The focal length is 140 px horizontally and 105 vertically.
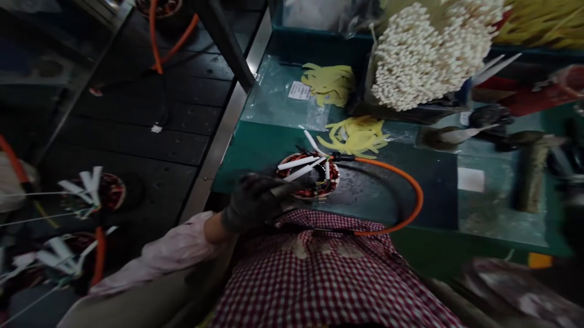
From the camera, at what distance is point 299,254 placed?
0.224m

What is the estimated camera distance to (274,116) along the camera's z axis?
1.101 feet

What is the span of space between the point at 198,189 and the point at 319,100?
39.4 centimetres

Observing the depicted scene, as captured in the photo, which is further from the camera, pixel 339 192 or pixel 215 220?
pixel 339 192

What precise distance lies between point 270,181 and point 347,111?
28.7 centimetres

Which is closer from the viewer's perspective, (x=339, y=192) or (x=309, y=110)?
(x=339, y=192)

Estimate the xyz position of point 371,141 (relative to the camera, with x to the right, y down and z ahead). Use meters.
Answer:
(0.183, -0.070, 0.318)

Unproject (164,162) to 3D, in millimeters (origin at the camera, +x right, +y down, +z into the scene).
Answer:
(-303, -7, 345)

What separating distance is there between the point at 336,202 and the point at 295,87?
0.370m

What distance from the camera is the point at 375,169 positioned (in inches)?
12.24

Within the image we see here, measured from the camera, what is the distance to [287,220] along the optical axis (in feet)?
1.258

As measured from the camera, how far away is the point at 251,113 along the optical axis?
0.340 metres

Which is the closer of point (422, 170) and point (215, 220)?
point (215, 220)

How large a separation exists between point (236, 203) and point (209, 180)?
0.156 meters

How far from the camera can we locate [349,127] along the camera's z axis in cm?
32.2

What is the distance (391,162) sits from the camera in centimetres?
31.2

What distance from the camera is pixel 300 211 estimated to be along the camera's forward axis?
15.35 inches

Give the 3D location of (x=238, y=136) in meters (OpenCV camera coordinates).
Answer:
(-0.120, -0.089, 0.335)

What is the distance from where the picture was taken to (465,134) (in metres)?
0.258

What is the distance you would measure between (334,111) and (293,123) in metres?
0.107

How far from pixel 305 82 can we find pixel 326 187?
0.338 meters
